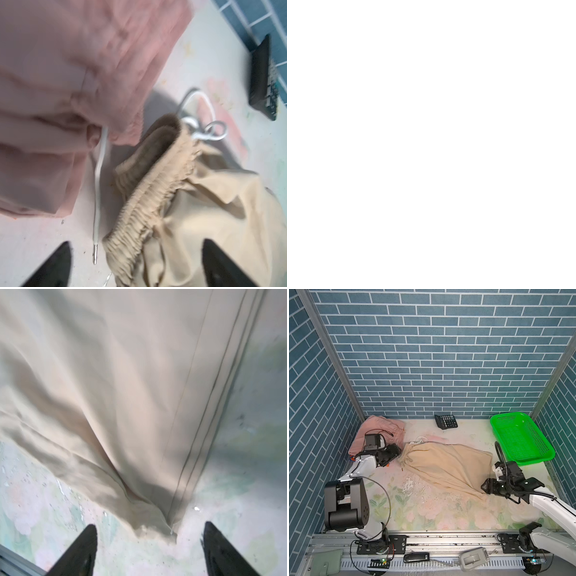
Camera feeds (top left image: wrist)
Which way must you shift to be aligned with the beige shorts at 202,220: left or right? right
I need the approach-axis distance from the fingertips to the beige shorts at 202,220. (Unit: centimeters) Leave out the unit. 5.6
